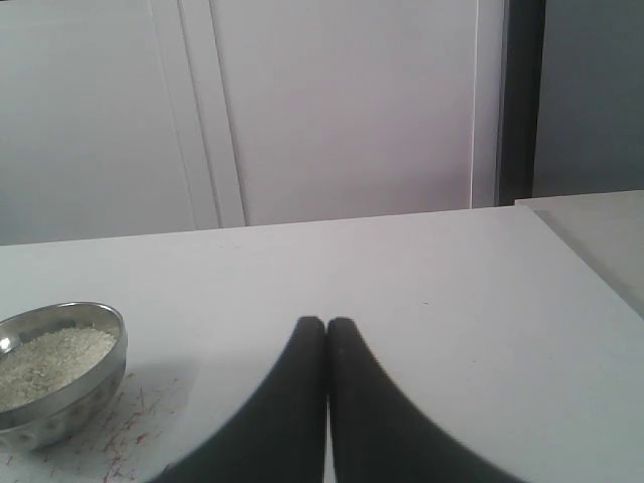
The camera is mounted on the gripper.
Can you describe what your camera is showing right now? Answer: A mostly bare white surface with a metal bowl of pale, grainy material at the left, pale panels behind it, and dark gripper fingers reaching in from the bottom.
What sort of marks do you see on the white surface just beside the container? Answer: Small dark reddish specks
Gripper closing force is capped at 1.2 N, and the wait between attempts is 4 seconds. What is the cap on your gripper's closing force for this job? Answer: My closing force is capped at 1.2 N.
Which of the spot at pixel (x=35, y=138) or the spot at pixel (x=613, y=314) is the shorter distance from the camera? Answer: the spot at pixel (x=613, y=314)
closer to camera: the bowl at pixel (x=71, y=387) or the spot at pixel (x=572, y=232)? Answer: the bowl at pixel (x=71, y=387)
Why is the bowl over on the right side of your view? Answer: It isn't on the right; the bowl is at the left edge of the view.
